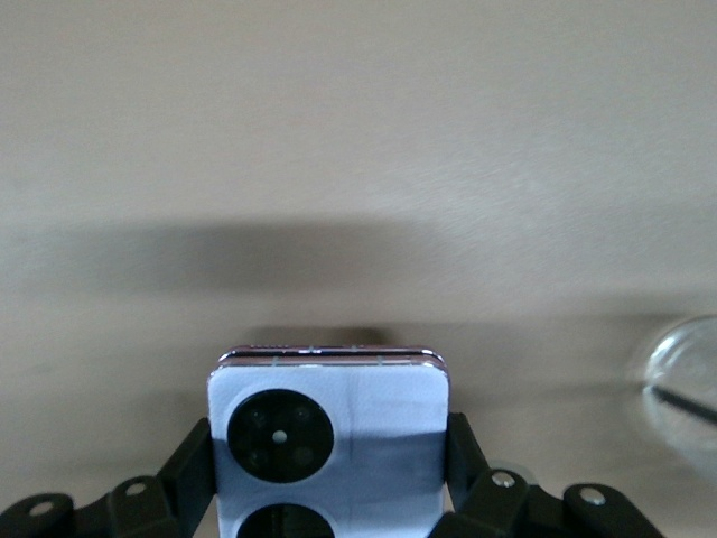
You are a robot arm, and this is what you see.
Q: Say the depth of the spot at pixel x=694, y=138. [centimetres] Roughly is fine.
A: Approximately 18 centimetres.
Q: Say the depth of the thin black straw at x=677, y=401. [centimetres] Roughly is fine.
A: Approximately 18 centimetres.
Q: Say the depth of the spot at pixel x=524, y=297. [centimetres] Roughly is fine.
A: Approximately 18 centimetres.
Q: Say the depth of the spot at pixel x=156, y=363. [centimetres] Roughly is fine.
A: Approximately 19 centimetres.
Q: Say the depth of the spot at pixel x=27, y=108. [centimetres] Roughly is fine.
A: Approximately 18 centimetres.
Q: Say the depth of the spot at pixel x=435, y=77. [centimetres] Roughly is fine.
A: Approximately 18 centimetres.
